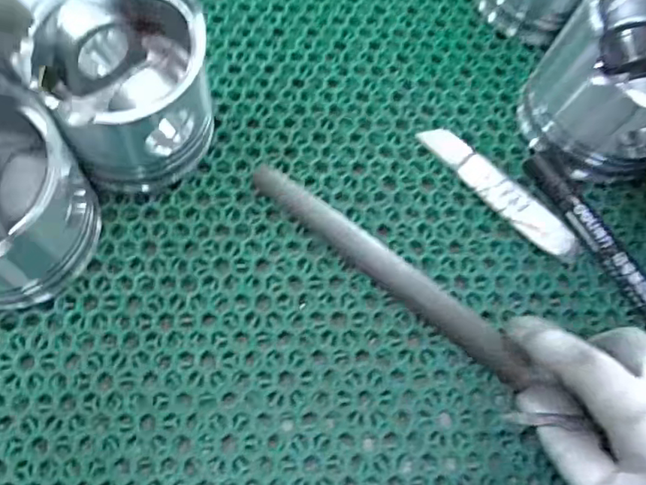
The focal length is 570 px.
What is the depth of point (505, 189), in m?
0.337
